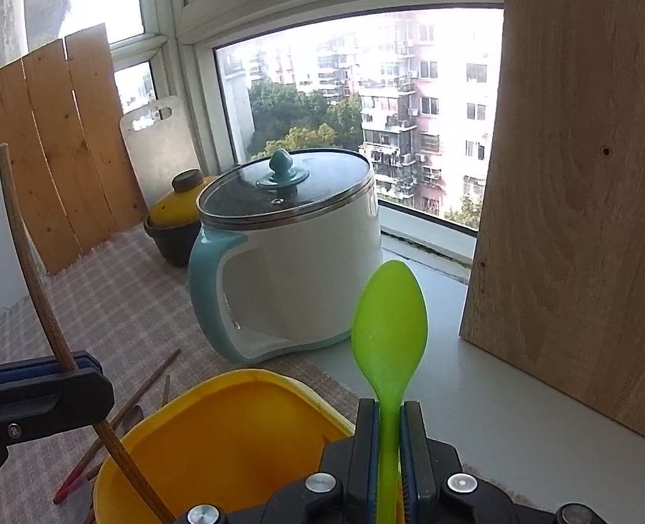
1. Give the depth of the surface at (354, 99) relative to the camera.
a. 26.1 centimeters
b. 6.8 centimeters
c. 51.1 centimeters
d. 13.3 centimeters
c
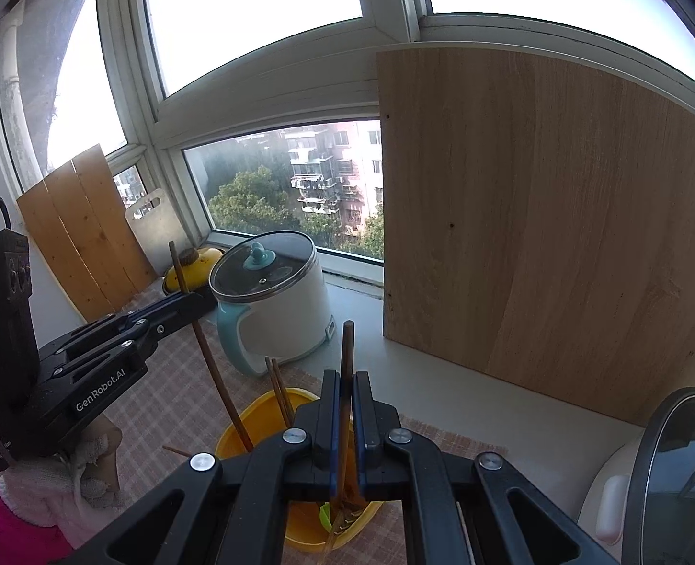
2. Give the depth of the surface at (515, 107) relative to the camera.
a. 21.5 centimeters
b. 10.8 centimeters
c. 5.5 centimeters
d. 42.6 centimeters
a
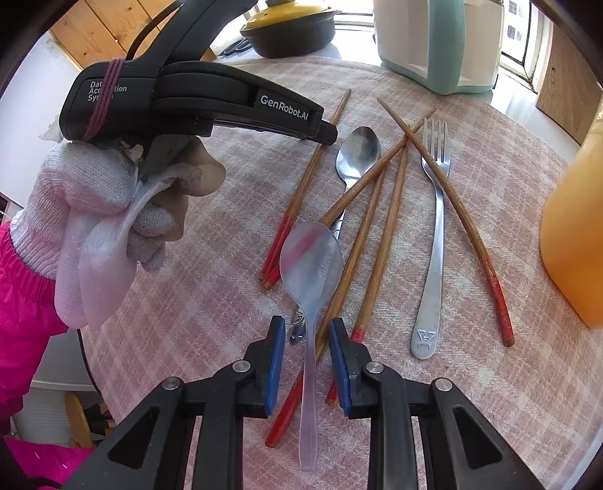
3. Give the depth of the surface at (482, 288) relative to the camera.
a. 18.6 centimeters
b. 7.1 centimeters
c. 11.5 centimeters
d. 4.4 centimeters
c
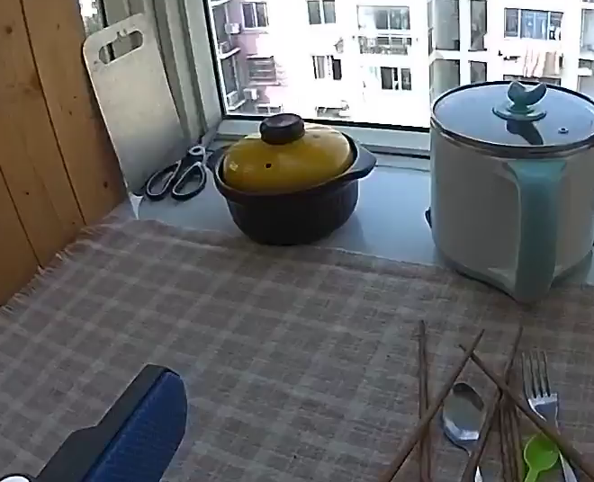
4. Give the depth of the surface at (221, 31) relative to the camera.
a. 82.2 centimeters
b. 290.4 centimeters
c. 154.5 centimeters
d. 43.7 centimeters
a
